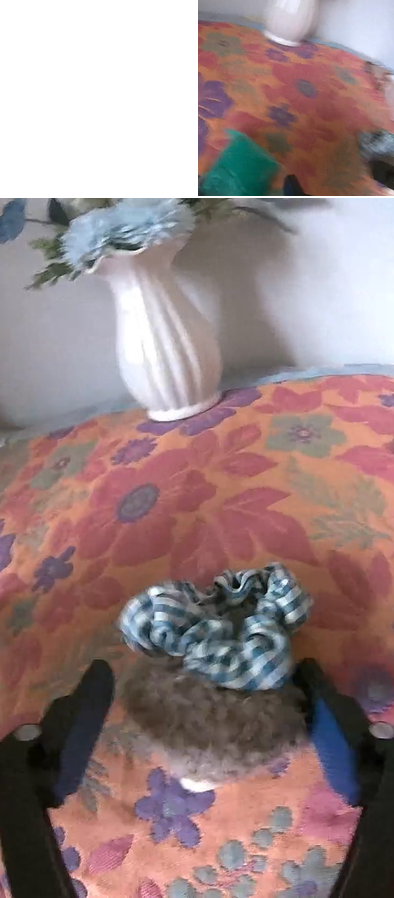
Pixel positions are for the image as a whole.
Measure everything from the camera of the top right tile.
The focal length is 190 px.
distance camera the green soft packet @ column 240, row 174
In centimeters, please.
10.4 centimeters

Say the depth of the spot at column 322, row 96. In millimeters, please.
244 millimeters

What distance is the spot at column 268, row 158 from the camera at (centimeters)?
12.5 centimeters

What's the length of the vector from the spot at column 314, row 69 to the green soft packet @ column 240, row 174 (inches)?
8.6 inches

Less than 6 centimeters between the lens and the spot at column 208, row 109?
No

